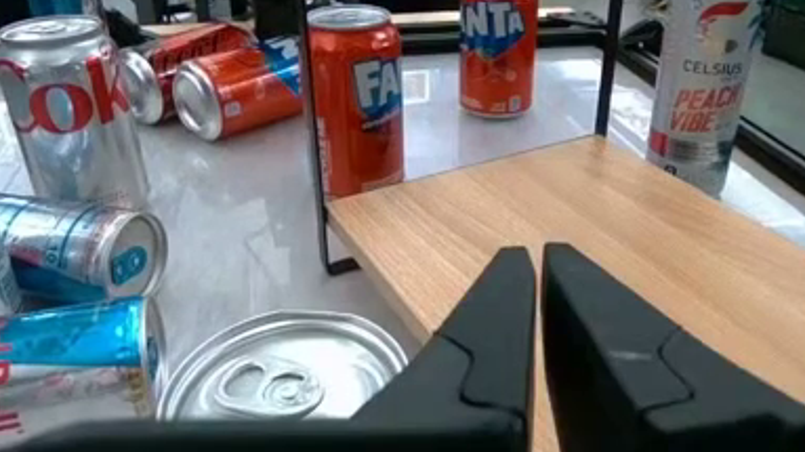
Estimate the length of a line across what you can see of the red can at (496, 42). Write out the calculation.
Physical size: about 6.4 cm
Opposite edges: (461, 42), (537, 42)
Size in pixels = 537 - 461 = 76 px
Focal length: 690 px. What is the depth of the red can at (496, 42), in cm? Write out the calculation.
Distance = focal length * physical size / size in pixels = 690 * 6.4 / 76 = 58.1 cm
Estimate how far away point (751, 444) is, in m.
0.051
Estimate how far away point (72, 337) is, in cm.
28.0
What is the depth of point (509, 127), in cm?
59.6
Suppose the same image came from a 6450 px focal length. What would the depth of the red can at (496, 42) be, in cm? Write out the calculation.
Distance = focal length * physical size / size in pixels = 6450 * 6.4 / 76 = 543.2 cm
